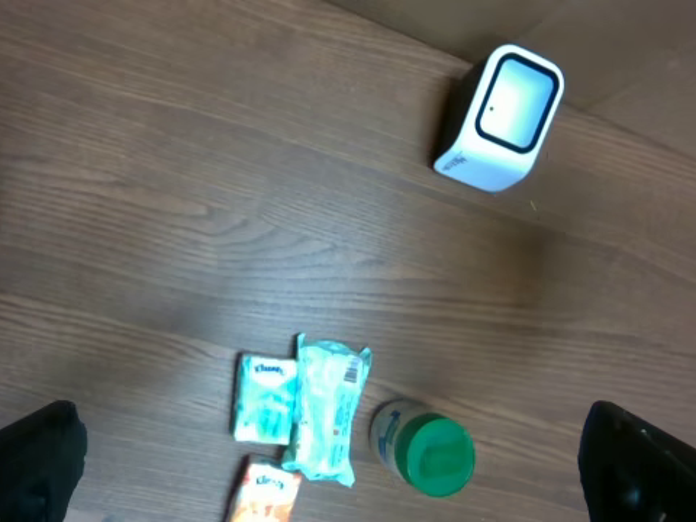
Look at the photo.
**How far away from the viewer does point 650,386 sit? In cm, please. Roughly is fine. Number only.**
60

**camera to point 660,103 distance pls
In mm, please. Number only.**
563

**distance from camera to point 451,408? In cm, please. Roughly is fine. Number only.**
51

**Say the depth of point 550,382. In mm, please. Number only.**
549

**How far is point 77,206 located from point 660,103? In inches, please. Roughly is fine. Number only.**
25

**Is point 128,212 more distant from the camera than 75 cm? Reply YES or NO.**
NO

